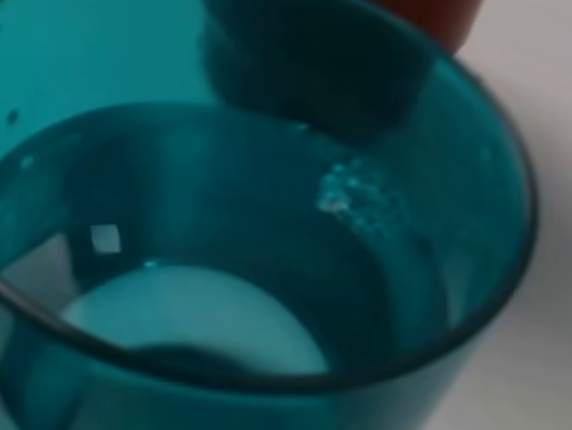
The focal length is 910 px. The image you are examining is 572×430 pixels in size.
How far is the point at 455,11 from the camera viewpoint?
0.757 feet

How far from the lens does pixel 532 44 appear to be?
0.979ft

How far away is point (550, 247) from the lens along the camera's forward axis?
0.787 ft

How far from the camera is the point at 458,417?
204 mm

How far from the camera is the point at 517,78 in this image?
285mm

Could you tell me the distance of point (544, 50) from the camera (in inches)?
11.70

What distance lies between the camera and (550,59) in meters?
0.295

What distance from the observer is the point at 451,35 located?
0.237 metres

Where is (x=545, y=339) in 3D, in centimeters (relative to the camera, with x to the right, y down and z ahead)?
(6.1, 3.0, 22.2)

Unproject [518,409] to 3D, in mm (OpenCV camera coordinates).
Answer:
(52, 44, 208)

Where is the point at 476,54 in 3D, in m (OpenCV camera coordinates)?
(0.058, -0.049, 0.289)

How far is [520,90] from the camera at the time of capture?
0.281 m
